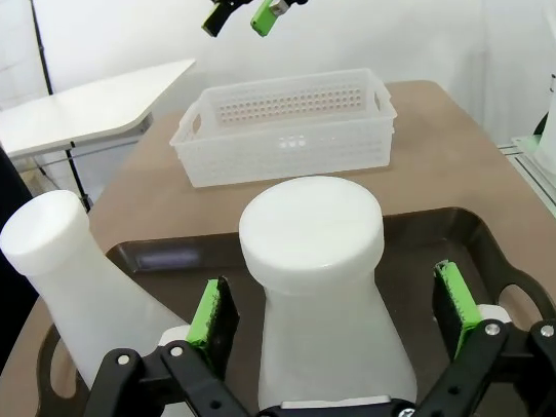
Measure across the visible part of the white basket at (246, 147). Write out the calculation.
Actual size: about 28.4 cm
Edge pixels: (170, 141), (395, 115)
Size in the image = sqrt((395 - 170)^2 + (141 - 115)^2) = 226 px
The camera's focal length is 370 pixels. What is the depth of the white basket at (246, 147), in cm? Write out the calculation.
Distance = focal length * actual size / size in the image = 370 * 28.4 / 226 = 46.5 cm
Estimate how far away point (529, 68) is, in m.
1.329
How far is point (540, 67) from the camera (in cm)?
132.1
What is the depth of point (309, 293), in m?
0.117
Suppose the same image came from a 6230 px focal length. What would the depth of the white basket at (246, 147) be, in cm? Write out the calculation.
Distance = focal length * actual size / size in the image = 6230 * 28.4 / 226 = 782.9 cm
